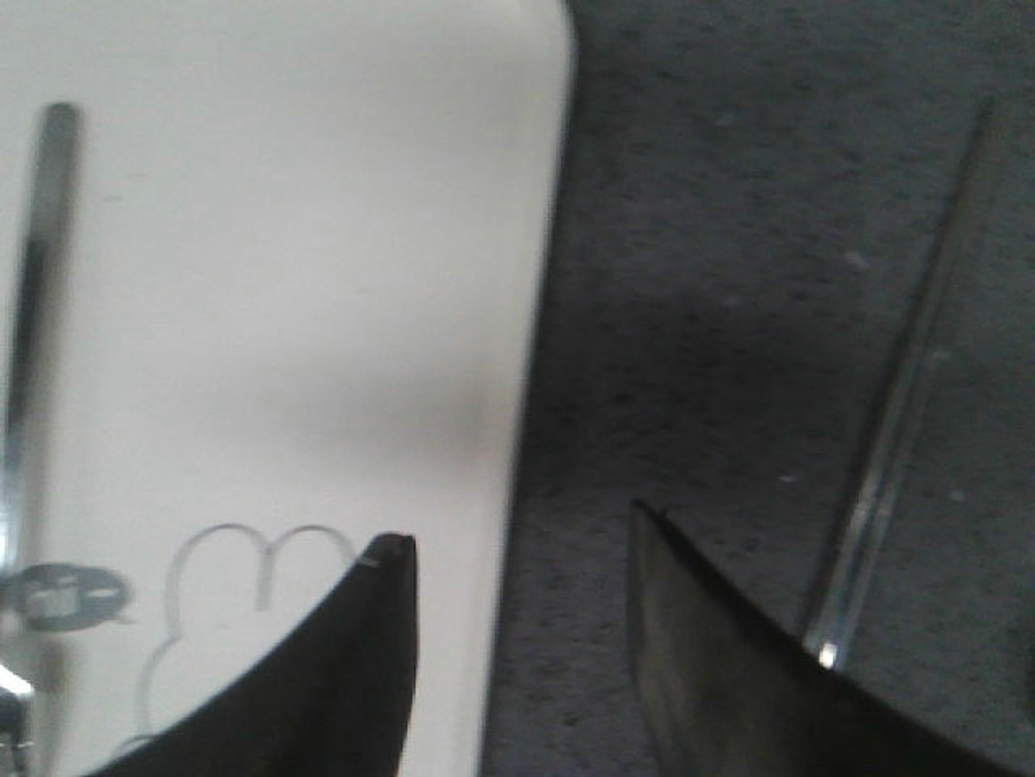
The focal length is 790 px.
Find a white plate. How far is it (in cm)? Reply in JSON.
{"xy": [293, 327], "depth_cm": 21.5}
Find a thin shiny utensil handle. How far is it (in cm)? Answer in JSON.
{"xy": [55, 154], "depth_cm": 20.7}
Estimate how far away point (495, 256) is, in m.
0.219
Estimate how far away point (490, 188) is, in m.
0.219
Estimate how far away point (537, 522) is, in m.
0.226
